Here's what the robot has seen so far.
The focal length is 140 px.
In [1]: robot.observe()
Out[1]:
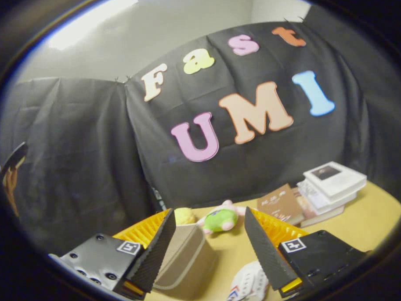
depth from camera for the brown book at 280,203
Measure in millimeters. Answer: 467 mm
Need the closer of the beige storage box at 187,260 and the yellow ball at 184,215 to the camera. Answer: The beige storage box
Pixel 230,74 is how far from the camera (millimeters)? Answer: 812 mm
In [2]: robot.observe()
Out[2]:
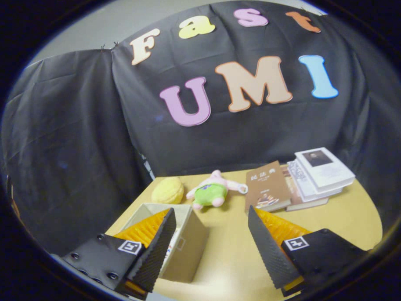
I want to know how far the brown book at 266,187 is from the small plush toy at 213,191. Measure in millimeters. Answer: 211 mm
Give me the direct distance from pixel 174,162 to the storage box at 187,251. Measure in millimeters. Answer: 829 mm
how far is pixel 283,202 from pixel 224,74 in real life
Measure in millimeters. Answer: 778 mm
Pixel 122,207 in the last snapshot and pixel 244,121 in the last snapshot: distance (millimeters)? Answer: 1021 mm
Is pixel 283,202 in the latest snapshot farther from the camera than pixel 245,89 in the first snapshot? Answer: No
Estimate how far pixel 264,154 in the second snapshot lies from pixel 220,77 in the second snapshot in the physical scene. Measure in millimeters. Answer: 602 mm
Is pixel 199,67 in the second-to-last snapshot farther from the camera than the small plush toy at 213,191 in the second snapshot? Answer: Yes
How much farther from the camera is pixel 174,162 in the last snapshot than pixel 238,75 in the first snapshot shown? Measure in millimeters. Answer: 284 mm
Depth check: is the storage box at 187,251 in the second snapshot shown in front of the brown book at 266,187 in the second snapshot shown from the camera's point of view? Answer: Yes
